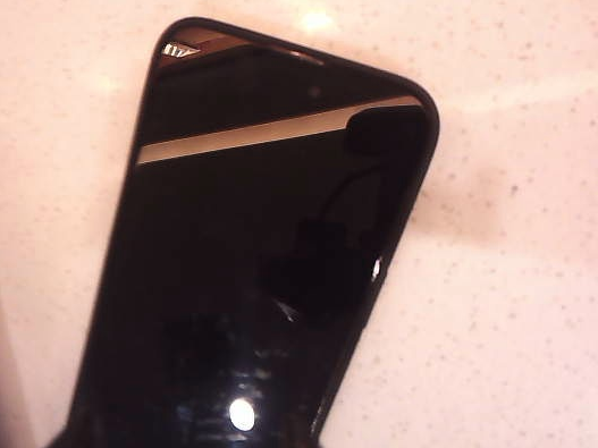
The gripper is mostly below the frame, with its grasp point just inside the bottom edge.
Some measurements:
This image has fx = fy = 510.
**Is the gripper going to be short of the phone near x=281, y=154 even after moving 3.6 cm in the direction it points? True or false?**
true

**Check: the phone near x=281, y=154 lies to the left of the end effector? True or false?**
false

